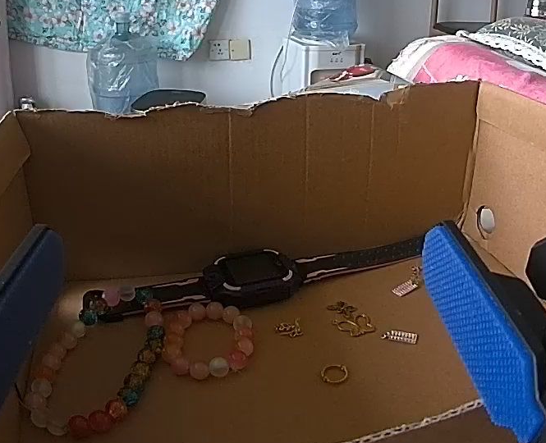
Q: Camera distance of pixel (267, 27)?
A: 229.6 cm
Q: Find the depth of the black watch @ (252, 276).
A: 27.9 cm
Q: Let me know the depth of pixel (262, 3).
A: 224.4 cm
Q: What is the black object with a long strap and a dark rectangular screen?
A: A black watch
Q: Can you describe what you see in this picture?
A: Inside an open cardboard box, between two blue gripper pads, there are beaded bracelets, a wristwatch and several small gold-coloured pieces, with water bottles and a bed in the room behind.
